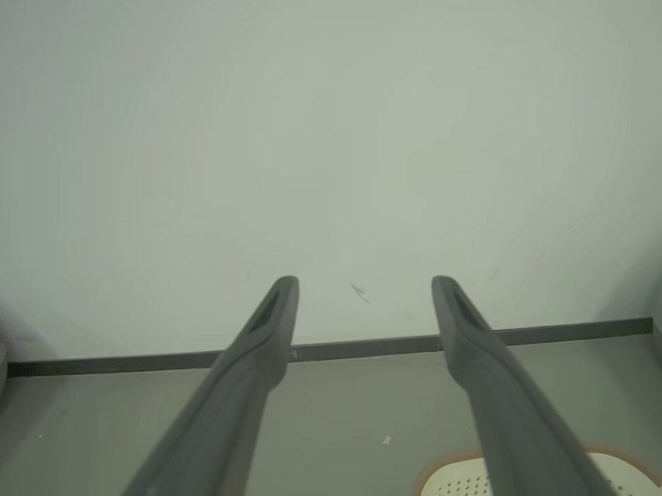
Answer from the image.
The range from the camera to the spot at pixel (x=530, y=296) is 62 cm.
Looking through the camera, the spot at pixel (x=162, y=75) is about 49 cm away.
distance from the spot at pixel (x=512, y=110) to the spot at pixel (x=162, y=75) is roughly 50 cm
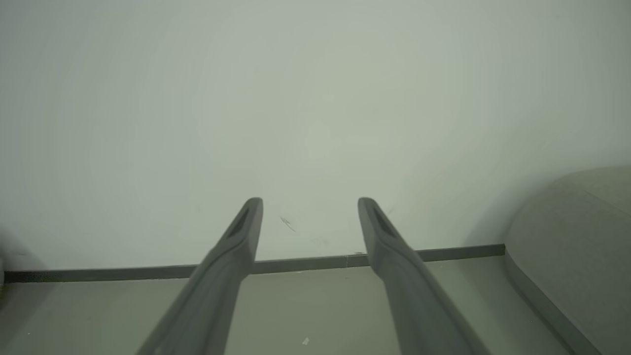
The range from the camera to the spot at pixel (x=258, y=280) is 66 cm.
Looking through the camera, the spot at pixel (x=186, y=133) is about 47 cm away.
distance from the spot at pixel (x=322, y=102) to the spot at pixel (x=258, y=280) is roughly 51 cm
